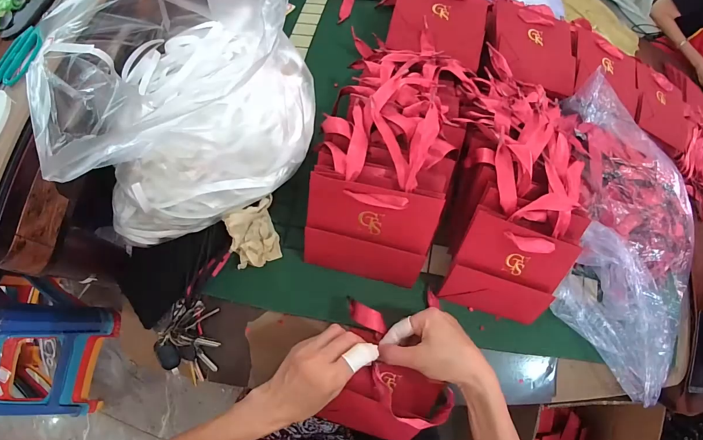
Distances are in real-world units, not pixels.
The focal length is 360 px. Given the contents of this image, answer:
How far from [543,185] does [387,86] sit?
0.697ft

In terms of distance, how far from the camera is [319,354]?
1.023ft

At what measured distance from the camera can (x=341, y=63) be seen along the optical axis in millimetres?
555

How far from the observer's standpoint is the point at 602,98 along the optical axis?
1.379 ft

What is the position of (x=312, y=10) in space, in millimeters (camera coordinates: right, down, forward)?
(-70, -392, 581)

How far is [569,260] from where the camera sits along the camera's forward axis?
0.365m

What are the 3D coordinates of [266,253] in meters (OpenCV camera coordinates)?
(-0.106, 0.040, 0.440)

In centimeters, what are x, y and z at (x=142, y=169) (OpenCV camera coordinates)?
(-21.2, -5.8, 31.9)

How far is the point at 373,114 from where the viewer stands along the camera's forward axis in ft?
1.241

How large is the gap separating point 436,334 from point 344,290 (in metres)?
0.142

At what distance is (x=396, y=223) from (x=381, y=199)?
0.039m

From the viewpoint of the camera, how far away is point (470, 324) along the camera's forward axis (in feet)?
1.424

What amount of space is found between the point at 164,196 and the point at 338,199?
7.42 inches

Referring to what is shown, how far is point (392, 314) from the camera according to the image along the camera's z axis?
0.442 m

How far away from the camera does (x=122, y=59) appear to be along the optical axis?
327 millimetres

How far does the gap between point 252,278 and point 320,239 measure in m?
0.110

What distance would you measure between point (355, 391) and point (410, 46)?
47.7cm

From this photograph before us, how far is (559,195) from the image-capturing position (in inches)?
13.42
